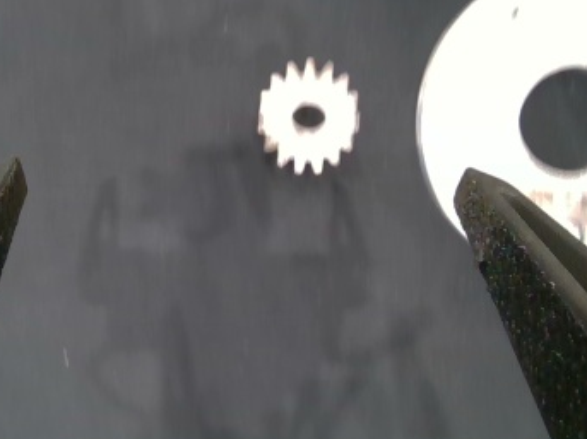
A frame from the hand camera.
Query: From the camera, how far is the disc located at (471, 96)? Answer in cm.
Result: Approximately 26.7 centimeters.
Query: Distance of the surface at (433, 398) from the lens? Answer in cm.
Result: The camera is 28.9 centimeters from the surface at (433, 398).
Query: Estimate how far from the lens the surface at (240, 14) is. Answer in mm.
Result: Somewhere near 249 millimeters.
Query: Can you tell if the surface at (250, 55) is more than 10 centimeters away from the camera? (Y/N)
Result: Y
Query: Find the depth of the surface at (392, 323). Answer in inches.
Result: The surface at (392, 323) sits about 11.0 inches away.
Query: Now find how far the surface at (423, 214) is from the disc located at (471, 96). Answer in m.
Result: Looks like 0.058 meters.
